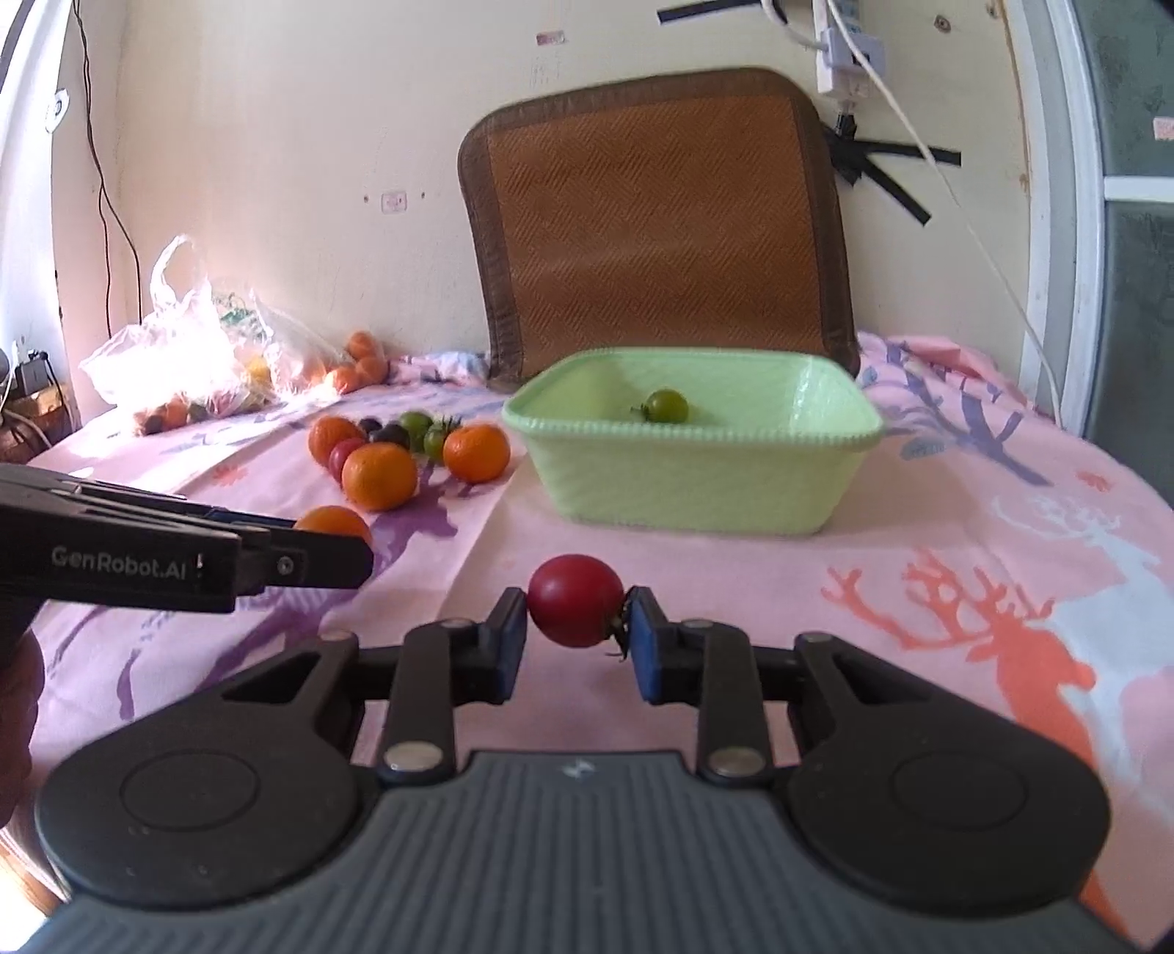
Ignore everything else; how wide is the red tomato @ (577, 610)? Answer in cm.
About 2.4 cm
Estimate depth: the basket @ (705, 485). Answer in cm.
About 21.2 cm
